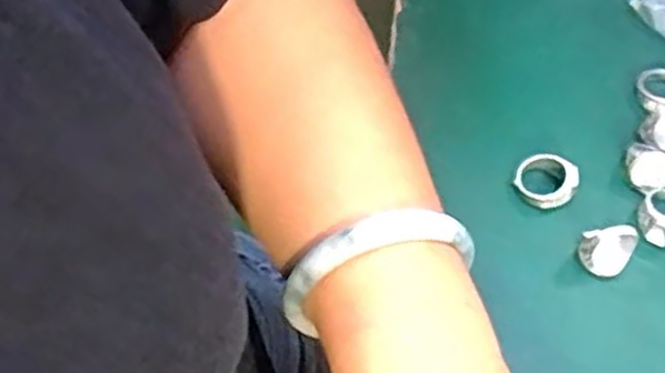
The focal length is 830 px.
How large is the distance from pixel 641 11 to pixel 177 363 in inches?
12.34

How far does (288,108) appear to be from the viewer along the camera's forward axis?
0.278 meters

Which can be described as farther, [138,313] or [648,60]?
[648,60]

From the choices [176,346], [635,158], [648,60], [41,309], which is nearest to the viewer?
[41,309]

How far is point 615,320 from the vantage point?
331 millimetres

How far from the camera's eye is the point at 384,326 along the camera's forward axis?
0.253m

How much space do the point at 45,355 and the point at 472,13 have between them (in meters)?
0.308

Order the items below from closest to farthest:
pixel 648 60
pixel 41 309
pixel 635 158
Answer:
1. pixel 41 309
2. pixel 635 158
3. pixel 648 60

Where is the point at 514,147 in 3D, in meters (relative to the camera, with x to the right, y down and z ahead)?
(0.082, -0.018, 0.379)

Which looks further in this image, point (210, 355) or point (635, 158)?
point (635, 158)

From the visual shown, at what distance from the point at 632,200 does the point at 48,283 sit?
26.7cm

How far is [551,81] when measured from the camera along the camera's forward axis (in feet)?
1.314

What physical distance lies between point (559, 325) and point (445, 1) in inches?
7.02

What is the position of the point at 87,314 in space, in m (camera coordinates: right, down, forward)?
(-0.053, 0.028, 0.178)

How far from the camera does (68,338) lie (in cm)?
17.4

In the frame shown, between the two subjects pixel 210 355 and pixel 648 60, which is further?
pixel 648 60

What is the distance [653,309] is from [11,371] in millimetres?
258

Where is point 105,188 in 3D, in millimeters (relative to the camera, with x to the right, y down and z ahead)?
(-52, 0, 187)

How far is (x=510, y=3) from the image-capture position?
425mm

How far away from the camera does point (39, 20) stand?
182 mm

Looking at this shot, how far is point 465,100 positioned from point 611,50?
77mm

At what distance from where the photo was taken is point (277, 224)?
282 mm

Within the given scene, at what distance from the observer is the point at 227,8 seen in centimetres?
28.6
